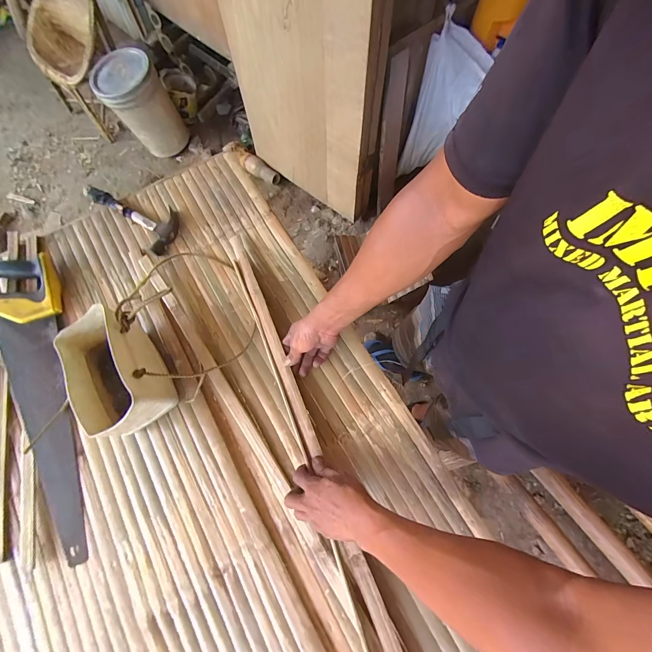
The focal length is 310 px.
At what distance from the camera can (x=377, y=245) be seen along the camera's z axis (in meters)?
0.366

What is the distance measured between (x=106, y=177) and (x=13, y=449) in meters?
1.980

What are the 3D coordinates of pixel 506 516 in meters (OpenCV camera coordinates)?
(0.647, 0.680, 1.125)

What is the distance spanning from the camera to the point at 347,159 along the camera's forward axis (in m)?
1.254

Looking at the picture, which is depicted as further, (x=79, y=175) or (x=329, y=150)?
(x=79, y=175)

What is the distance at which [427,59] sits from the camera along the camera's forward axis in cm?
118.4

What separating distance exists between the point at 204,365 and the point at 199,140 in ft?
6.290

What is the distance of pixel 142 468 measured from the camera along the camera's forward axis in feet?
1.807

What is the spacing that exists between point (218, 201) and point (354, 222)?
0.952 meters

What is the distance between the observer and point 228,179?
0.766 m

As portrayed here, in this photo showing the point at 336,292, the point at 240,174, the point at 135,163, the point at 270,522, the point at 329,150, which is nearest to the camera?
the point at 336,292

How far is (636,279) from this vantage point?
202mm

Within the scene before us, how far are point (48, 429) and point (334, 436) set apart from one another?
0.510 m

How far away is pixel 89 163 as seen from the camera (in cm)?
197.6

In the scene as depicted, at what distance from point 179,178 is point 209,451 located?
0.625 metres

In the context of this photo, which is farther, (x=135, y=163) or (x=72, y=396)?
(x=135, y=163)

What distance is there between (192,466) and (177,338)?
0.772ft

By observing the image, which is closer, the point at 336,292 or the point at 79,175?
the point at 336,292

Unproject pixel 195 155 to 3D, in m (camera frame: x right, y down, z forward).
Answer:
(-0.821, -1.071, 1.972)

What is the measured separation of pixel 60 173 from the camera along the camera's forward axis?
79.59 inches

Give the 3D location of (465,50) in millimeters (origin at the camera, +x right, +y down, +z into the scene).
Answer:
(506, -999, 1140)

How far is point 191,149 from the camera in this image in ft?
6.358

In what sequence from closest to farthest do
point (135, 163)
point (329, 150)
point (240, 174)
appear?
point (240, 174) < point (329, 150) < point (135, 163)
